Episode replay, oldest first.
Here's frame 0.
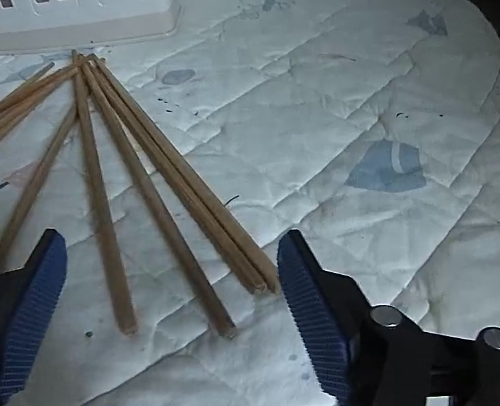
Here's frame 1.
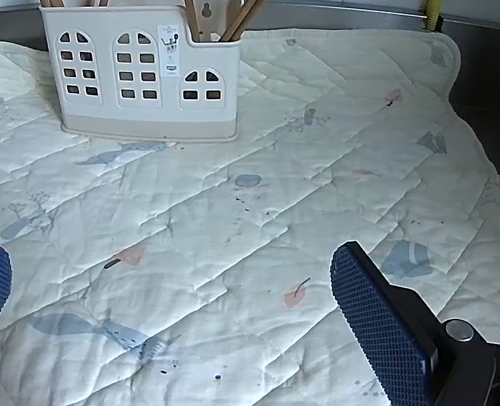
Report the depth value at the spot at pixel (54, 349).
23.1cm
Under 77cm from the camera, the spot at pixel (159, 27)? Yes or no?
yes
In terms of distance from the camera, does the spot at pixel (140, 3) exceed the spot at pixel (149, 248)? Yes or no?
yes
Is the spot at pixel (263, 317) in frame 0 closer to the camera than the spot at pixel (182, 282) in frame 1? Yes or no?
yes
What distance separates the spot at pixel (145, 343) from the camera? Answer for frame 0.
16.0cm
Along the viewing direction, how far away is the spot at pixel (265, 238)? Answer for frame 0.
19.2cm
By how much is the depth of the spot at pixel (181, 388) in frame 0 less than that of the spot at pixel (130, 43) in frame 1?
18.8cm
